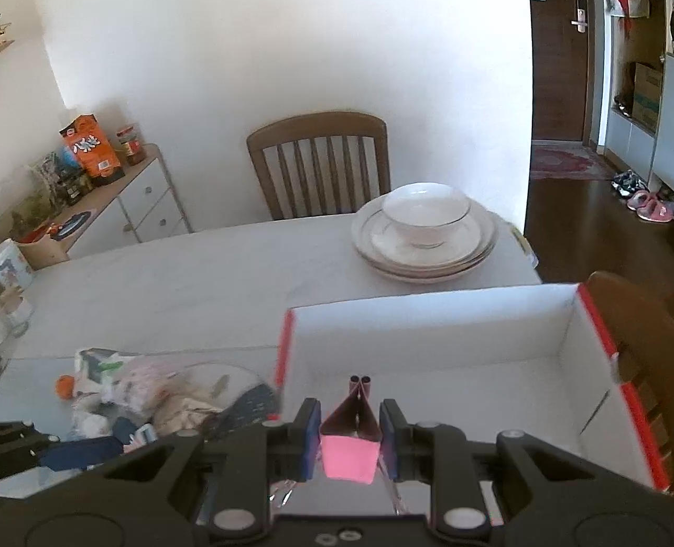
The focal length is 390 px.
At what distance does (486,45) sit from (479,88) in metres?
0.15

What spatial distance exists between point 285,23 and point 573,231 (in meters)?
1.64

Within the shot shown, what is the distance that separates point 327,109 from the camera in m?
1.16

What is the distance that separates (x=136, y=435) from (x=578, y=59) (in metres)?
3.18

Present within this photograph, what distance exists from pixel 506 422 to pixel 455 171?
3.521ft

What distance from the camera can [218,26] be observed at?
989 millimetres

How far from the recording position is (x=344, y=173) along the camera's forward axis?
1.24 m

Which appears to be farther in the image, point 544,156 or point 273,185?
point 544,156

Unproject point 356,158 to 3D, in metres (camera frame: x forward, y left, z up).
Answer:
(1.191, -0.059, 0.362)

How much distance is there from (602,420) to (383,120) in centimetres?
109.9

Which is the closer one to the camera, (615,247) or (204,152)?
(204,152)

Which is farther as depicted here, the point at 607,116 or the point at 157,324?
the point at 607,116

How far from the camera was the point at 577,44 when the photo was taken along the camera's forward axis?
6.739 ft

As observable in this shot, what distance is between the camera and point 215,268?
24.55 inches

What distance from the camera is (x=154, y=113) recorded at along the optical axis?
117.6 cm

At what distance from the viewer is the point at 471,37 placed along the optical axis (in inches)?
37.75

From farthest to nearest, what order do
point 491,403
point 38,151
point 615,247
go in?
point 615,247 → point 38,151 → point 491,403

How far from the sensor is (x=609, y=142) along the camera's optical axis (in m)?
2.26

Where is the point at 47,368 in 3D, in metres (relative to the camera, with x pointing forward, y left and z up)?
(0.515, 0.495, -0.144)

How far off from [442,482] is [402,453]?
1.22 inches

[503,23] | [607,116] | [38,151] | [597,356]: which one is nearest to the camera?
[597,356]

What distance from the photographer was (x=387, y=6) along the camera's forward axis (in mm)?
931

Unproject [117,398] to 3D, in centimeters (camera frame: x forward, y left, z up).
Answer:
(39.6, 26.5, -14.2)
